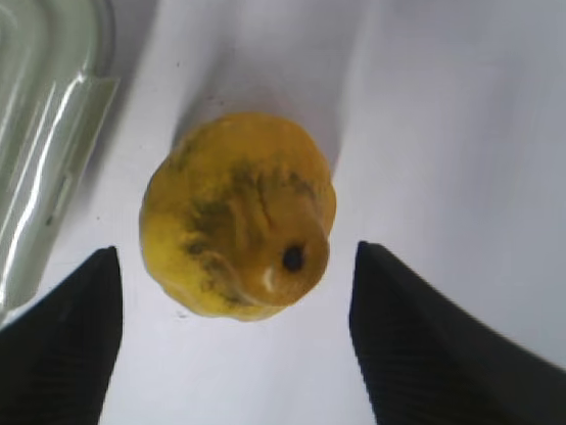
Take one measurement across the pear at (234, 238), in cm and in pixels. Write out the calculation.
Physical span ≈ 6.7 cm
Opposite edges: (226, 316), (249, 112)
Span in pixels = √((249 − 226)² + (316 − 112)²) = 205 px
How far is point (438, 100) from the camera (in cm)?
19.8
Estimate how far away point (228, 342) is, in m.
0.23
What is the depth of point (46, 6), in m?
0.14
